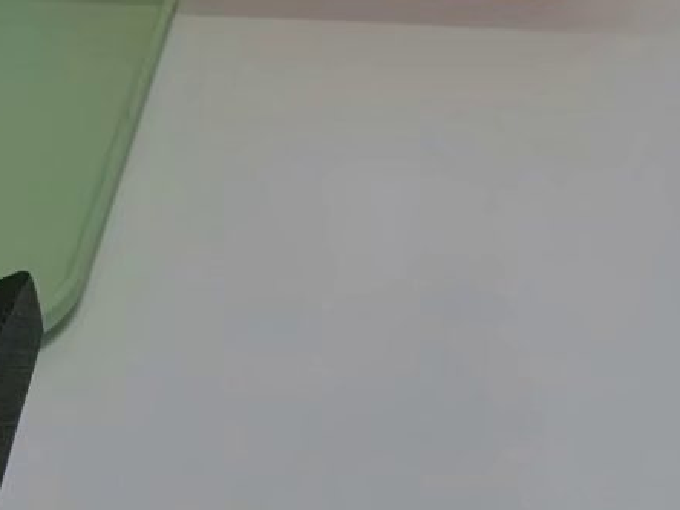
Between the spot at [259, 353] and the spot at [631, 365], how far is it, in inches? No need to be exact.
~4 inches.
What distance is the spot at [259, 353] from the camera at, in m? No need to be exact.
~0.27 meters.
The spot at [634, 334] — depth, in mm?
~282 millimeters.
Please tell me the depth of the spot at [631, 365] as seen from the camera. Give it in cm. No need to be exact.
~27 centimeters.
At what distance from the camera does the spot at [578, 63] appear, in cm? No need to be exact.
~41 centimeters.
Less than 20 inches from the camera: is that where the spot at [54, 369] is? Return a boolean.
True
